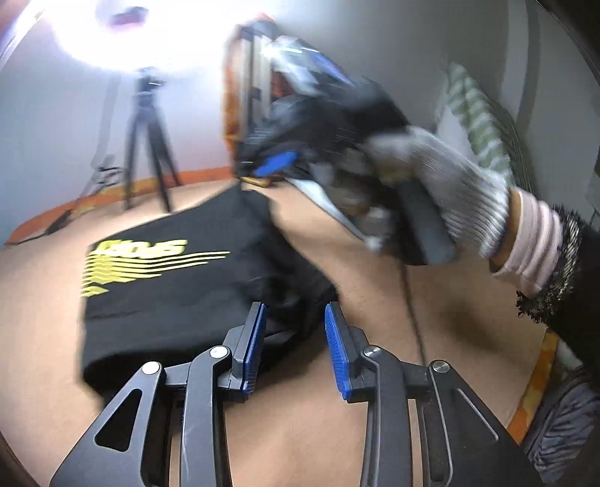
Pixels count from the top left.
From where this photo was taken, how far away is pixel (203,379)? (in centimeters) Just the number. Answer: 6.0
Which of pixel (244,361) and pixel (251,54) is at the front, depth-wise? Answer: pixel (244,361)
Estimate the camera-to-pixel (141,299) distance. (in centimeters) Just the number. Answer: 18.6
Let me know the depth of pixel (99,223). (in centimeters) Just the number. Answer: 27.3
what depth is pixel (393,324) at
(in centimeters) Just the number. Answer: 21.3
